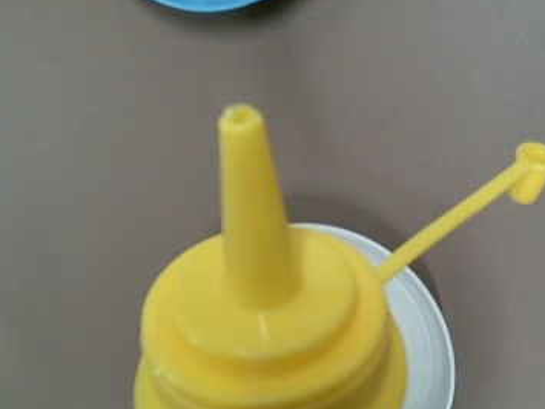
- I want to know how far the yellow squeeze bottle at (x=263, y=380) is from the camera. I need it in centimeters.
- It's about 8.2 centimeters away.
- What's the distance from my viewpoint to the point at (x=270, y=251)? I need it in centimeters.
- About 8.6 centimeters.
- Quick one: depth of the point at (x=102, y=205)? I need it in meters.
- 0.478 meters from the camera.
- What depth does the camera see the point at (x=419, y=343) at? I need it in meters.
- Estimated at 0.388 meters.
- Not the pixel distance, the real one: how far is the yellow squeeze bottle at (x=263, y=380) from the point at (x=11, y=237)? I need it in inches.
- About 18.9 inches.
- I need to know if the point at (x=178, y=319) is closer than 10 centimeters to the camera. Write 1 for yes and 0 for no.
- 1
